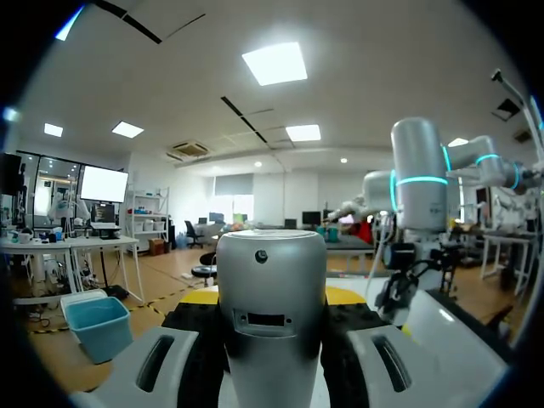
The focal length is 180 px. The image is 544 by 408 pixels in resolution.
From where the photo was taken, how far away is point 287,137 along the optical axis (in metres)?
3.462

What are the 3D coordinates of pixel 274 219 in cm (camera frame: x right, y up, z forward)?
(-3.4, -26.2, 497.1)

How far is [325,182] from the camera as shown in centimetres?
475.0

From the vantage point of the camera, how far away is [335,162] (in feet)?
14.752

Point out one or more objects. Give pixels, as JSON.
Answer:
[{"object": "probe", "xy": [270, 322]}]

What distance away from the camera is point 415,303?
0.351 metres

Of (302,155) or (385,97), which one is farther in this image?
(302,155)

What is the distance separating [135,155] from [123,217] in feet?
5.336

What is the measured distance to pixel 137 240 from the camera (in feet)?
4.517

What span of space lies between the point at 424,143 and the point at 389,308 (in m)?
0.258

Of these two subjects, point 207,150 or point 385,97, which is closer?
point 385,97

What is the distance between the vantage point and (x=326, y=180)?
4741 mm

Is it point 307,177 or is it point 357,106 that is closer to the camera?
point 357,106

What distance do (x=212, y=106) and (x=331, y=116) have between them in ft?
6.166

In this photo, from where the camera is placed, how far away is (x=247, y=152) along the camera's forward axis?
4236 mm

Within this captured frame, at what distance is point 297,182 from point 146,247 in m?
4.365

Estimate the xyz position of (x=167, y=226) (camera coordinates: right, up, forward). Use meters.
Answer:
(-2.926, -0.436, 4.189)

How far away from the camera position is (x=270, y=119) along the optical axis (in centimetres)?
275.8
